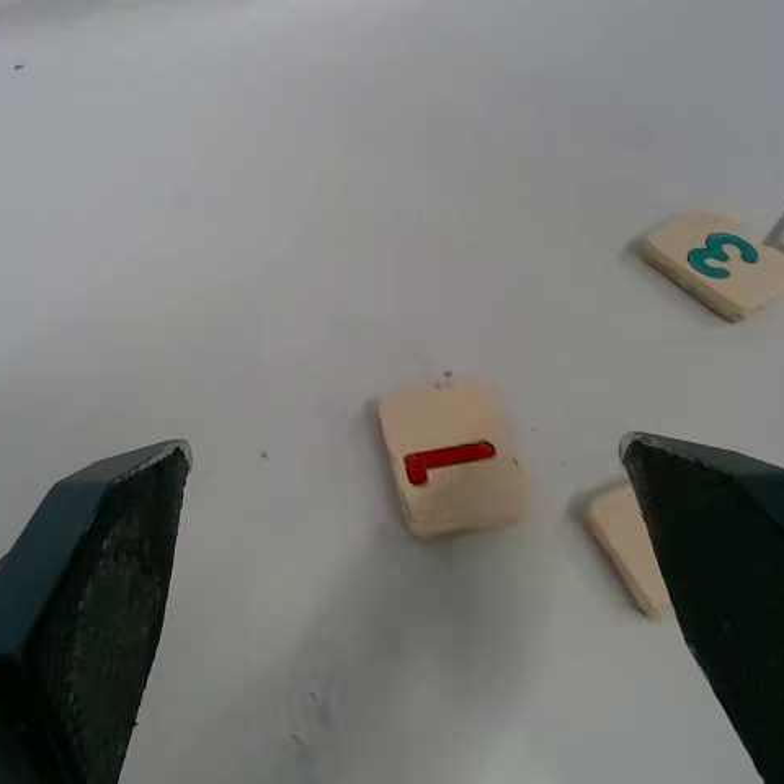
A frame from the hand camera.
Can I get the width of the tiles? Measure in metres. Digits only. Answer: 0.029
